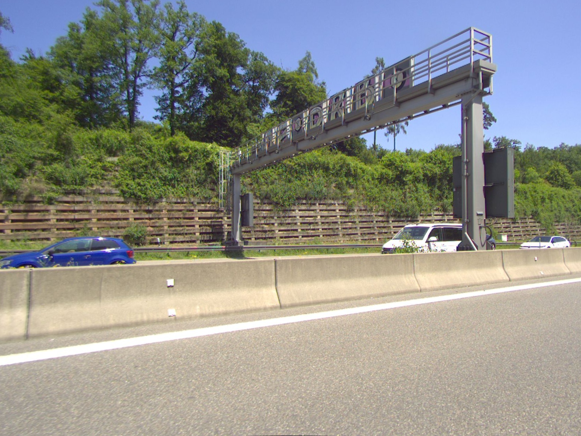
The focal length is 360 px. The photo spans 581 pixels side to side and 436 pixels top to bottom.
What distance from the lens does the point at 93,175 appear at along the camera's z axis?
84.9 feet

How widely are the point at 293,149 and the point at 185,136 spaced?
43.0 ft

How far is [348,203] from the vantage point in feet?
121

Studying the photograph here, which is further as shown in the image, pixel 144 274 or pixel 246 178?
pixel 246 178

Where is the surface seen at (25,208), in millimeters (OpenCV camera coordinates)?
(-17407, -587, 23680)

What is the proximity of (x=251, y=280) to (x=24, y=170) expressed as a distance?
82.2ft

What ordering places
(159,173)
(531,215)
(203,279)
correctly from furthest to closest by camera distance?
(531,215), (159,173), (203,279)

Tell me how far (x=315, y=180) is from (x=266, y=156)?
44.3 ft

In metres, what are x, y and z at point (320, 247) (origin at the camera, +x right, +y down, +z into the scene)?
(2.51, 2.34, 29.47)

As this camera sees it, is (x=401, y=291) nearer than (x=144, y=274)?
No

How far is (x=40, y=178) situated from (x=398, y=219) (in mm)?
33244

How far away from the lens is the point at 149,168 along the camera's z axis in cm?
2777

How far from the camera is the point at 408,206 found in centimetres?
4108

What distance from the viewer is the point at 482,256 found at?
9.43 m

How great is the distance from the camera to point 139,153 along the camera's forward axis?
2774 cm

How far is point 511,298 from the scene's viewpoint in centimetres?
717

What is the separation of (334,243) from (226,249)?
9518 mm

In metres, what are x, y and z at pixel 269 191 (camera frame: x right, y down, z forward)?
(-1.91, -2.31, 32.33)

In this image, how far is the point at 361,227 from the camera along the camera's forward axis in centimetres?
3740

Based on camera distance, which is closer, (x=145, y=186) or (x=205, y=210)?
(x=145, y=186)

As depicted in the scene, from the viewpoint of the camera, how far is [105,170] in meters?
26.4

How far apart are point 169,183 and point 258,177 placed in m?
7.81

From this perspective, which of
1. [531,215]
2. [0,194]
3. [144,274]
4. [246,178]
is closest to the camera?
[144,274]
